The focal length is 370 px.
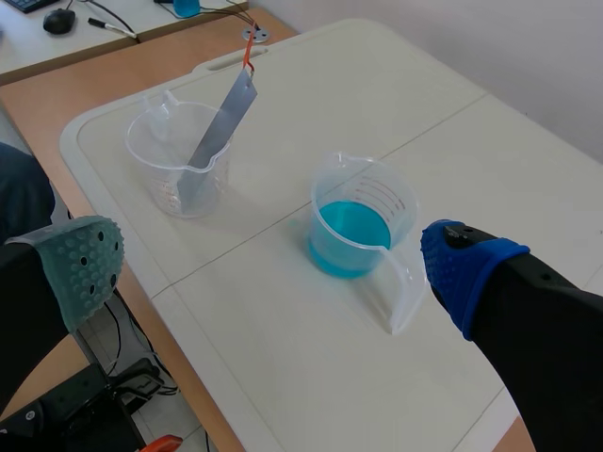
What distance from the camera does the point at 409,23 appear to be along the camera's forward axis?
29.23 inches

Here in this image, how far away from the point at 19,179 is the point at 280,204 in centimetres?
87.8

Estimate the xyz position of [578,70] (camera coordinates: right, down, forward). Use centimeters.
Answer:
(42.8, -24.2, 57.3)

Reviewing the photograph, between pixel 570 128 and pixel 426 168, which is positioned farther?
pixel 570 128

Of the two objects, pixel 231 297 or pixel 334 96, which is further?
pixel 334 96

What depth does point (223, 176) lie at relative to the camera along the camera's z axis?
1.178 ft

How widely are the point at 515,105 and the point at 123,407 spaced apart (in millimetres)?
794

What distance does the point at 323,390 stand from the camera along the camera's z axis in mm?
308

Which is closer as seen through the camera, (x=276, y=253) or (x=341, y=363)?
(x=341, y=363)

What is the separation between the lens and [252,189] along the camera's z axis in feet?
1.359

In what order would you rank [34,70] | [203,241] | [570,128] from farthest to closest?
[34,70], [570,128], [203,241]

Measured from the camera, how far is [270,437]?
285mm

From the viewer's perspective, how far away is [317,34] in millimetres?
595

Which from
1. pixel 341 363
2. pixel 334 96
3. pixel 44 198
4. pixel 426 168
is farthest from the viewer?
pixel 44 198

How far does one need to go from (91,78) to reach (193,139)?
23.58 inches

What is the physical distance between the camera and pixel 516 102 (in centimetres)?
66.9

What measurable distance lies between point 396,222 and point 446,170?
0.518ft

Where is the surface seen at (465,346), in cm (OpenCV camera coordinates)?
(14.7, 11.4, 34.1)

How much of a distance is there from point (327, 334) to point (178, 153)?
0.247 m

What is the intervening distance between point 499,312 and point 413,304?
0.255 m

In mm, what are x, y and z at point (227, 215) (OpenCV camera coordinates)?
(-85, -9, 393)

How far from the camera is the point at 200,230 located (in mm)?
380

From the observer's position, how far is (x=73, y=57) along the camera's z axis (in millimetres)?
838
